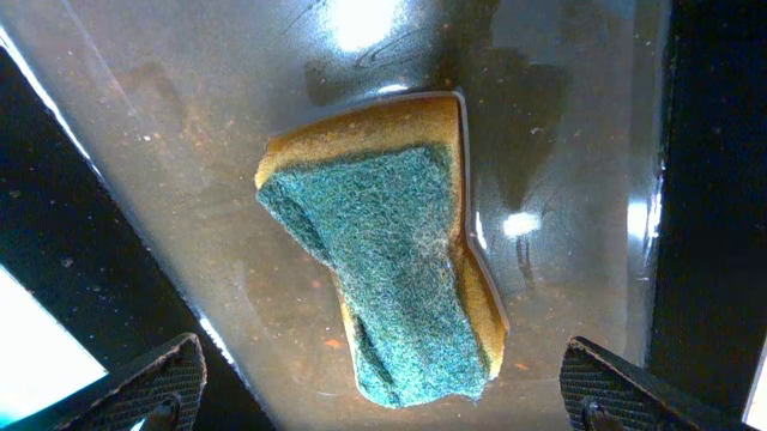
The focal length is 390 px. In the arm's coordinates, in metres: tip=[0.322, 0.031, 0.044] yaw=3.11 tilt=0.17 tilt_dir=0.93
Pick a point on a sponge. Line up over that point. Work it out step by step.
Sponge: at (390, 250)
Going straight down, the gripper lands at: (385, 306)
Error right in the picture: about 0.000 m
Error up in the picture: about 0.019 m
Picture right, in the arm's axes = (cos(yaw), sin(yaw)) = (cos(3.11), sin(3.11)) = (-1.000, 0.032)
Picture up, in the arm's axes = (-sin(yaw), cos(yaw)) = (-0.032, -1.000)
Move = error right * picture right + error up * picture up = 0.000 * (-1.000, 0.032) + 0.019 * (-0.032, -1.000) = (-0.001, -0.019) m
Target = tip + move = (0.322, 0.031) + (-0.001, -0.019) = (0.321, 0.012) m
Distance to move = sqrt((-0.001)^2 + (-0.019)^2) = 0.019 m
Lined up to begin with (within 0.02 m)? 0.019 < 0.02, so yes
